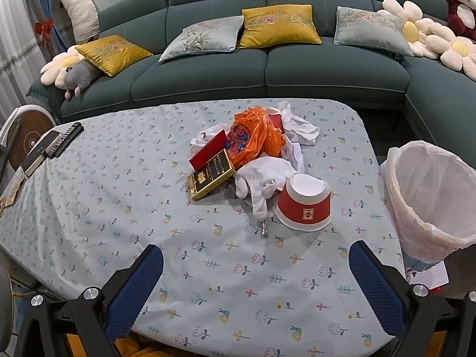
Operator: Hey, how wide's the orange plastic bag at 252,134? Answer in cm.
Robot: About 10.1 cm across.
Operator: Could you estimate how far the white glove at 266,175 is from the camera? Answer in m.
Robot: The camera is 0.369 m from the white glove at 266,175.
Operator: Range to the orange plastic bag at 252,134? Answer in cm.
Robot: The orange plastic bag at 252,134 sits about 38.9 cm away.
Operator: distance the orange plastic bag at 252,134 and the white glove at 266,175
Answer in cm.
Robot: My estimate is 7.6 cm.
